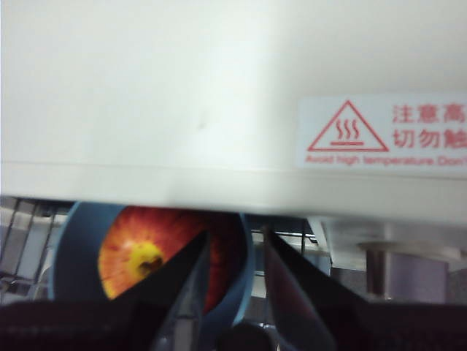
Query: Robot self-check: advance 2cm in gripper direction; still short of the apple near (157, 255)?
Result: No
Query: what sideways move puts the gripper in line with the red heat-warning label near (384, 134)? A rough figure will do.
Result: Right: 4cm
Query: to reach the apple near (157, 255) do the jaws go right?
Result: No
